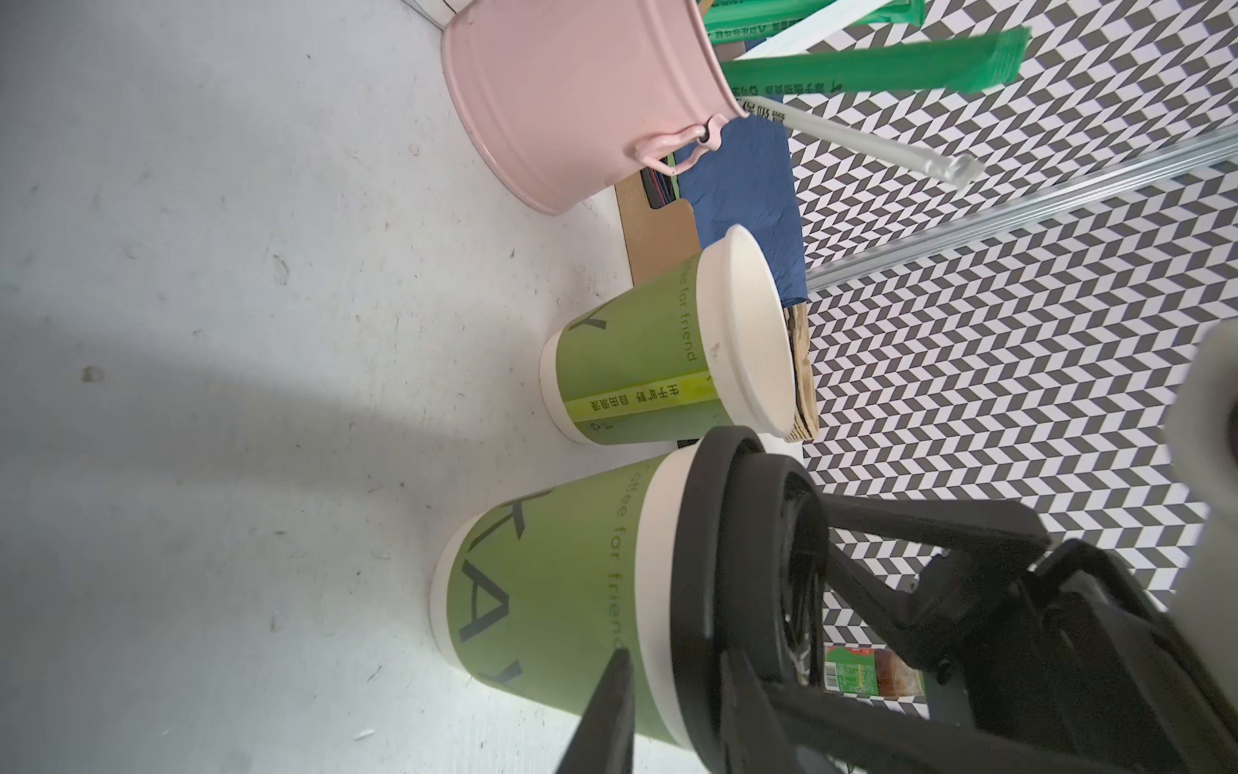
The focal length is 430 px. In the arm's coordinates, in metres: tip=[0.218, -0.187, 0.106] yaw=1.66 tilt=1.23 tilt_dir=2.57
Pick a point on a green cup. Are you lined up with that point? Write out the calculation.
Green cup: pixel (556, 589)
Where the gripper would land if it went straight down: (394, 639)
Error right in the image ≈ 0.008 m
Error up in the image ≈ 0.013 m
Image right, in the arm's axes = (cos(yaw), sin(yaw)) = (cos(1.66), sin(1.66)) = (-0.089, 0.996)
Image up, in the arm's axes = (-sin(yaw), cos(yaw)) = (-0.996, -0.089)
Move = error right * image right + error up * image up = 0.008 * (-0.089, 0.996) + 0.013 * (-0.996, -0.089) = (-0.014, 0.007) m
New position = tip + move = (0.218, -0.187) + (-0.014, 0.007) = (0.204, -0.180) m
Length of the move = sqrt((-0.014)^2 + 0.007^2) = 0.016 m
Lined up (within 0.02 m)? 0.016 < 0.02, so yes
